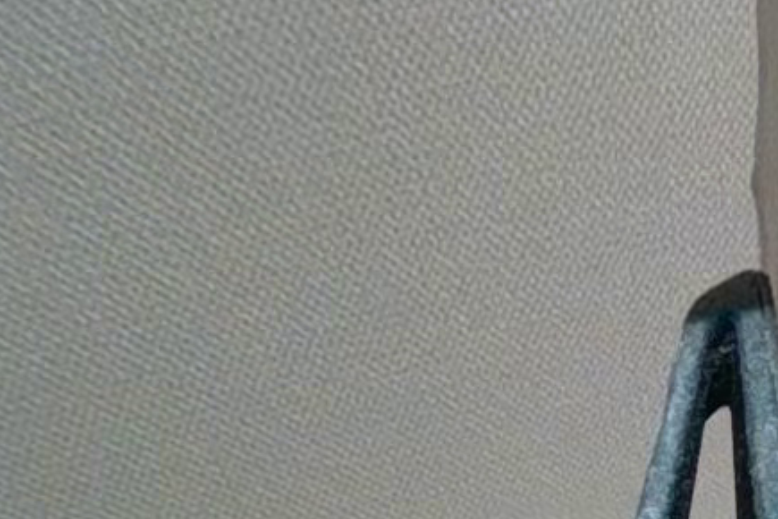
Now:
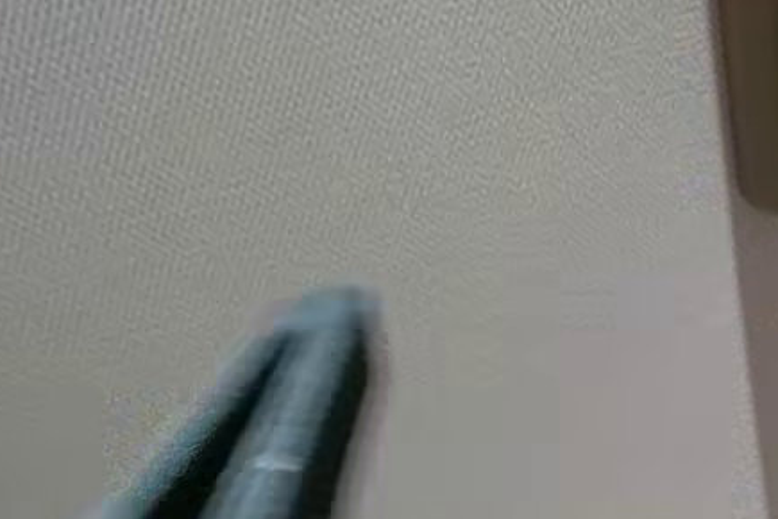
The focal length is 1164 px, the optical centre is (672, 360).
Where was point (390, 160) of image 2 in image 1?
[466, 255]
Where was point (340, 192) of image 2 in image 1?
[403, 291]
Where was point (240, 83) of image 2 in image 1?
[290, 165]
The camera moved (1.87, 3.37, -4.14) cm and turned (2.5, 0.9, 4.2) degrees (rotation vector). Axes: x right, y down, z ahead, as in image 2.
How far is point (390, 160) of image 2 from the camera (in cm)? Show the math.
Match in image 1: (466, 255)
Lens distortion: small
With the camera's turn undone = (466, 255) rotated by (-2.5, -0.9, -4.2) degrees = (442, 322)
Shift in y = 322 − 160 = 162 px
Pixels from centre = 322 − 360 = -38 px
Depth = (focal length × move down − pixels from centre × move ahead) / shift = (1164 × 3.37 − (-38) × (-4.14)) / 162 = (3922.68 − 157.32) / 162 = 3765.36 / 162 = 23.2 cm
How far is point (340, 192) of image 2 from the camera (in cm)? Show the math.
Match in image 1: (403, 291)
Lens distortion: small
With the camera's turn undone = (403, 291) rotated by (-2.5, -0.9, -4.2) degrees = (382, 362)
Shift in y = 362 − 192 = 170 px
Pixels from centre = 362 − 360 = 2 px
Depth = (focal length × move down − pixels from centre × move ahead) / shift = (1164 × 3.37 − 2 × (-4.14)) / 170 = (3922.68 − (-8.28)) / 170 = 3930.96 / 170 = 23.1 cm
